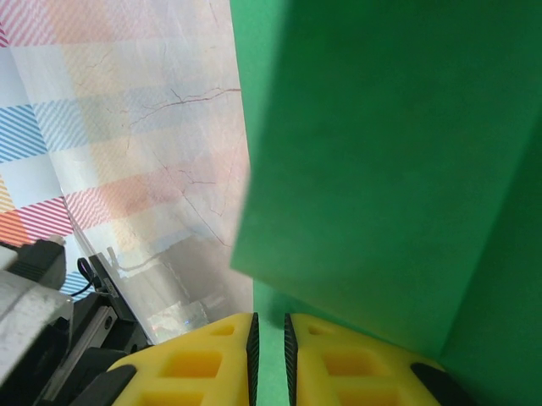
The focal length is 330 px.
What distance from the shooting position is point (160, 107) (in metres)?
0.125

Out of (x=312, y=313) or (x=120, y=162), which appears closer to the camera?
(x=312, y=313)

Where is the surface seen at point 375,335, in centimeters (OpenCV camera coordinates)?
(2.4, 2.9, 7.2)

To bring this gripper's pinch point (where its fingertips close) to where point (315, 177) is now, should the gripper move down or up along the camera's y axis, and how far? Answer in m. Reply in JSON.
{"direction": "up", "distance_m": 0.041}

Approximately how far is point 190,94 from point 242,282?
67mm

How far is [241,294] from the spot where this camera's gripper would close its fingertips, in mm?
33

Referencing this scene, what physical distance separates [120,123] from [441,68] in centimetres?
16.2

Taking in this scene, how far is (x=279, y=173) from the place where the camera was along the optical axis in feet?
0.265

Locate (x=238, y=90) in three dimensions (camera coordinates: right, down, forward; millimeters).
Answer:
(-7, -29, 83)

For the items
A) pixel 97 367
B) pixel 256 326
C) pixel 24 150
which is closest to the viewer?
pixel 256 326

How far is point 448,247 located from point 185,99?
0.087 m

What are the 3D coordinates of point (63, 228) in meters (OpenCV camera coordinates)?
(-0.405, 0.049, 0.659)

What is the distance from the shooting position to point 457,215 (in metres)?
0.051

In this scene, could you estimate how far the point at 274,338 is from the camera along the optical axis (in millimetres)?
104

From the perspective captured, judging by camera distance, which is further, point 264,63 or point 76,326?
point 76,326

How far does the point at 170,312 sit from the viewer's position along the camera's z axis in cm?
22.7

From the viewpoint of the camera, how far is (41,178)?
0.600 m

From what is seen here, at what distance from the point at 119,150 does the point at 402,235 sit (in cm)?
17.5

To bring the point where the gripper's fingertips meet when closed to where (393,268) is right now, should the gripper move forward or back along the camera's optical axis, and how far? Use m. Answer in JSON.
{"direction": "back", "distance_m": 0.029}

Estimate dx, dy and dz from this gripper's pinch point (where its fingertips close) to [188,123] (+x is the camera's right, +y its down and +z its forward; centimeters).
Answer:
(-2.8, -6.2, 1.9)

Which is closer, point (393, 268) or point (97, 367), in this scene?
point (393, 268)

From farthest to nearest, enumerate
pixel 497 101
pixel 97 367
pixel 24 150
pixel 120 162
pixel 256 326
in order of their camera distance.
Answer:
pixel 24 150 > pixel 120 162 > pixel 97 367 > pixel 256 326 > pixel 497 101

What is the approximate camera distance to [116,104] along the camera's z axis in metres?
0.167

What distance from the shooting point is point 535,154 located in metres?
0.041

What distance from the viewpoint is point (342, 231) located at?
70mm

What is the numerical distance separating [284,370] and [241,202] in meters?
0.055
